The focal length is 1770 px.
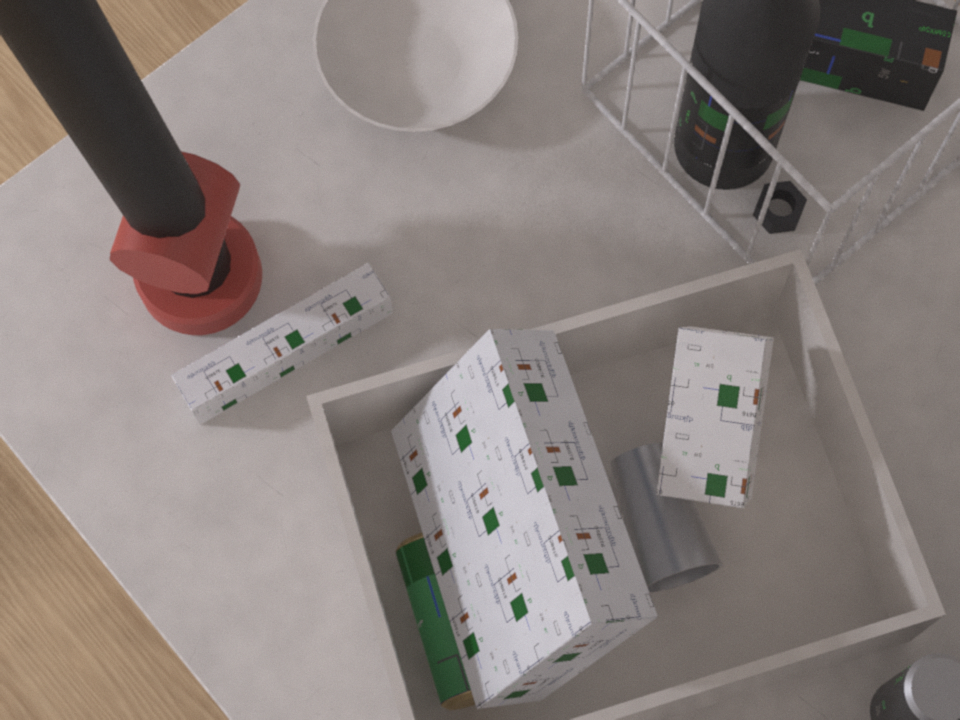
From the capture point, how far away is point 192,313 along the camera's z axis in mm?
1456

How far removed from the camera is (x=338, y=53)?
5.073ft

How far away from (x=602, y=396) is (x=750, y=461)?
0.647 feet

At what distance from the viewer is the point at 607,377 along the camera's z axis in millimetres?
1467

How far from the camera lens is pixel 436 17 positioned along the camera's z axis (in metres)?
1.57

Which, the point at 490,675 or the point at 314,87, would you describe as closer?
the point at 490,675

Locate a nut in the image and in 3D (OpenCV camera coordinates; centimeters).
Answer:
[788,196], at (26.3, -14.0, 150.7)

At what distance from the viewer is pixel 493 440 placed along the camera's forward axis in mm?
1291

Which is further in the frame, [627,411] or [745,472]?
[627,411]

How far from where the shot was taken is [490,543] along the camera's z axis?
129.3cm

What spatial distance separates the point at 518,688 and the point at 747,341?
0.995 feet

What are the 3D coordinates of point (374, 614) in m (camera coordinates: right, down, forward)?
(-0.077, 0.186, 1.289)

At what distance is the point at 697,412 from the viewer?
129.6cm

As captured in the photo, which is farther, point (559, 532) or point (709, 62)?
point (709, 62)

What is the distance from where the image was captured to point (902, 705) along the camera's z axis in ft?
4.16

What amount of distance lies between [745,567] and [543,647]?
0.24 metres

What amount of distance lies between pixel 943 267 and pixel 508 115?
1.298 ft

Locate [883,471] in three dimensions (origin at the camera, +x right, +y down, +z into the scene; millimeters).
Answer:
(301, 83, 1318)
